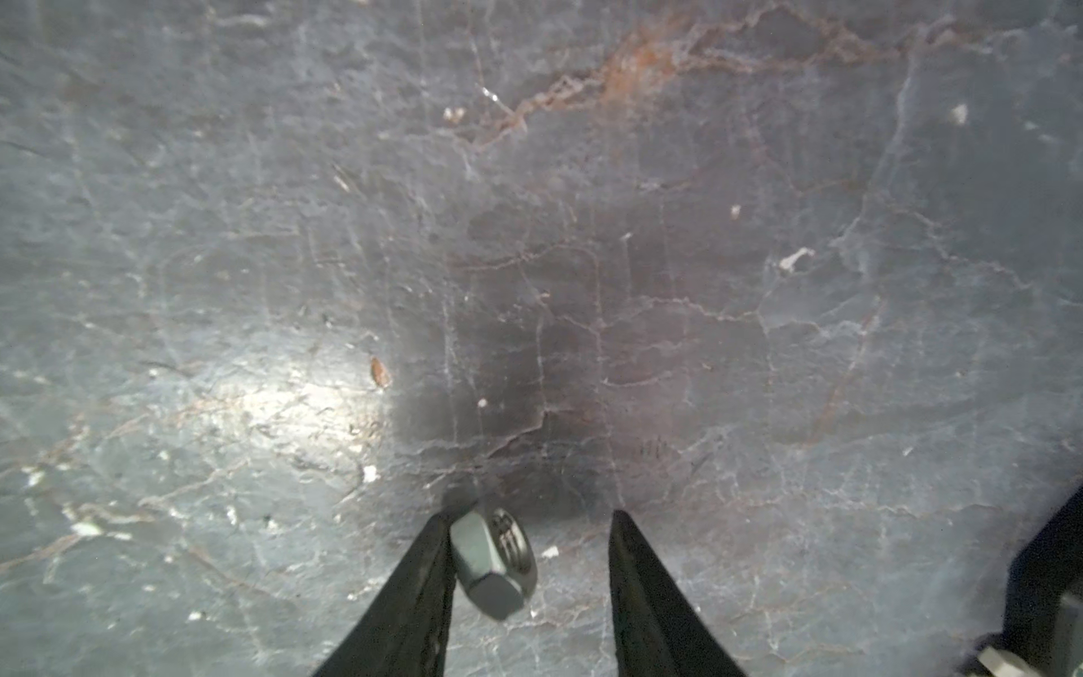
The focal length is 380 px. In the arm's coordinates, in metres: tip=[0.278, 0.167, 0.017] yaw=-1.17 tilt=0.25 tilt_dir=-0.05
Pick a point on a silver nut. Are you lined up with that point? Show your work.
Silver nut: at (491, 546)
Spot straight below the gripper: (525, 521)
Error right in the image ≈ -0.009 m
Error up in the image ≈ 0.007 m (measured parallel to the ground, though from here the point appears below the landing spot)
Image right, in the arm's axes = (cos(yaw), sin(yaw)) = (cos(-1.17), sin(-1.17)) = (0.390, -0.921)
Image up, in the arm's axes = (-sin(yaw), cos(yaw)) = (0.921, 0.390)
Move = error right × image right + error up × image up = -0.009 × (0.390, -0.921) + 0.007 × (0.921, 0.390) = (0.003, 0.011) m
Goal = tip + move = (0.278, 0.167) + (0.003, 0.011) = (0.281, 0.178) m
Length of the move = √(0.003² + 0.011²) = 0.011 m
Lined up (within 0.02 m)? 0.011 < 0.02, so yes
